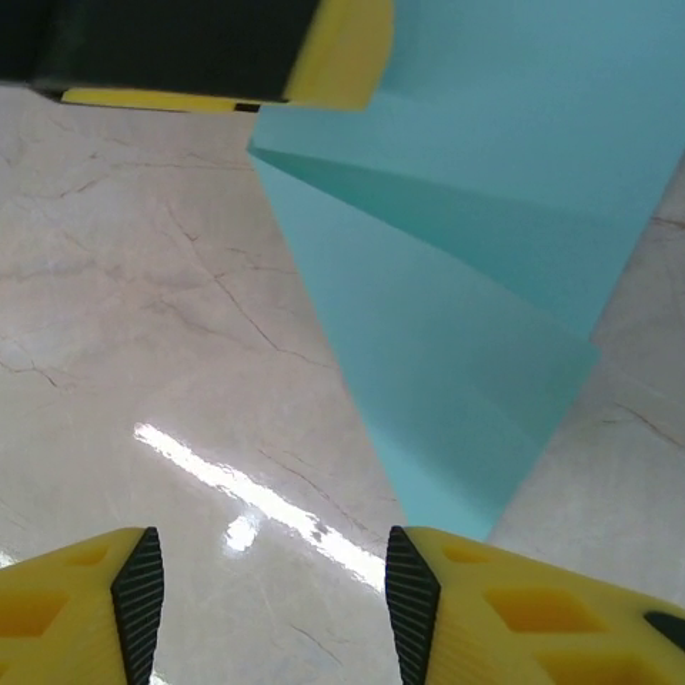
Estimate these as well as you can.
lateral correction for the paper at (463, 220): Right.
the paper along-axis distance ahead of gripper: 8 cm.
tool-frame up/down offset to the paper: Up 4 cm.
